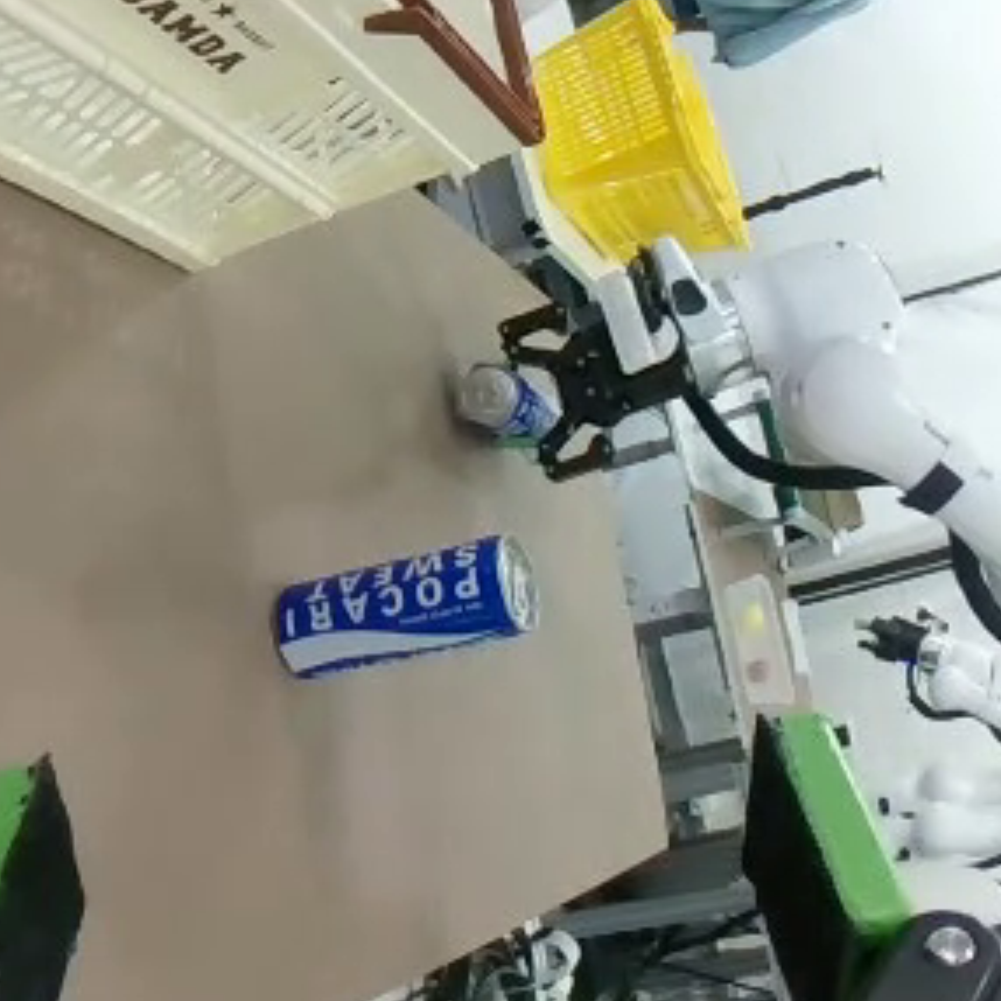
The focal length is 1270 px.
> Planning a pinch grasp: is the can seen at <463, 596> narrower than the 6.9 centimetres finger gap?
Yes
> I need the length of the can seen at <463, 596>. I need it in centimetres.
About 13.6 centimetres
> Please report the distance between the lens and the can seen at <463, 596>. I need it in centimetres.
About 61.4 centimetres
